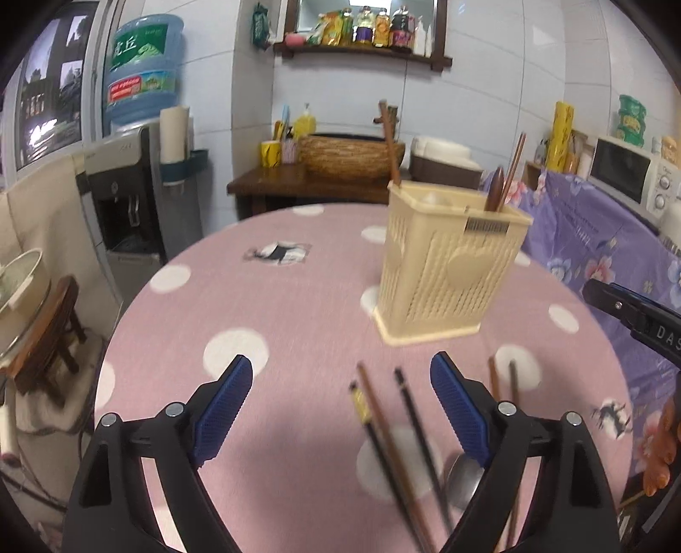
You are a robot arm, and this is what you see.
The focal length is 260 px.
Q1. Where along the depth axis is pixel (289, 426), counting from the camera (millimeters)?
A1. 193

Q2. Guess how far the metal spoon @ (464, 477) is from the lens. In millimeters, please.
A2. 141

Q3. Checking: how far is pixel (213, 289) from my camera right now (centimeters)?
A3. 32.8

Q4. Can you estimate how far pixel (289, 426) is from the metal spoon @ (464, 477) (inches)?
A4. 5.8

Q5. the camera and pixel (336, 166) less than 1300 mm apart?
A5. yes

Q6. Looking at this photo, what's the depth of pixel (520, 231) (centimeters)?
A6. 20.8

